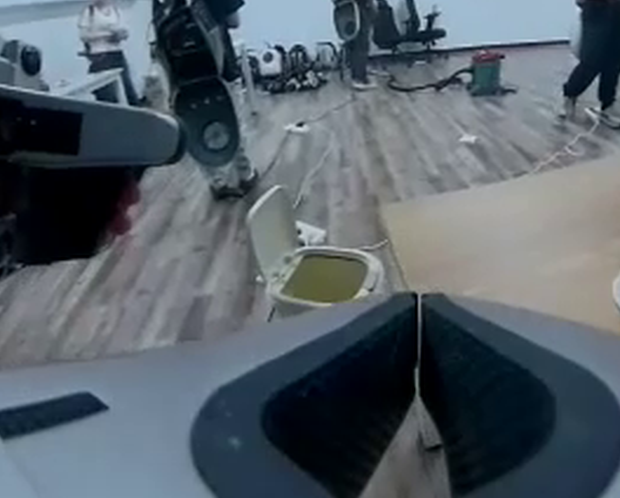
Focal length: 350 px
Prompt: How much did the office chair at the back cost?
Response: Can't tell from the photo.

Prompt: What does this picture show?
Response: A gripper's-eye view of a room with a wood-look floor, an open cream bin beside a light wooden surface, robot arms on the left, and people standing in the background.

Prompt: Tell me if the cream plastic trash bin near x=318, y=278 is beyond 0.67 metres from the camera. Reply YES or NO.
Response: YES

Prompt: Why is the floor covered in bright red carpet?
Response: It isn't; the floor is greyish-brown with a wood-plank look.

